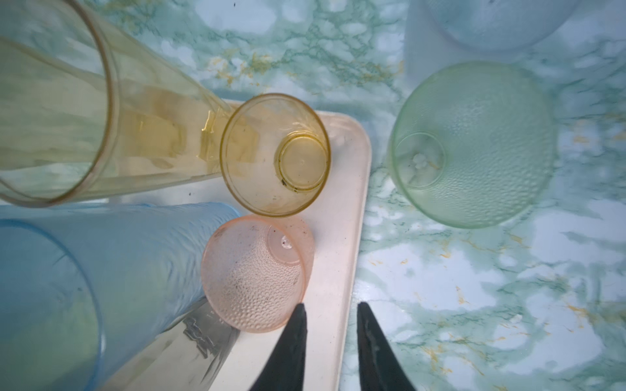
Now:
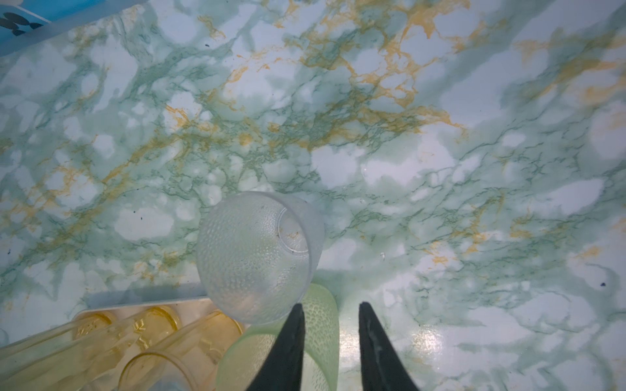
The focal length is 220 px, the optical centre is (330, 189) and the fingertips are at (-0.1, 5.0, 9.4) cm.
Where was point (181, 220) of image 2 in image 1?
[286, 20]
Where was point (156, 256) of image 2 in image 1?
[242, 55]
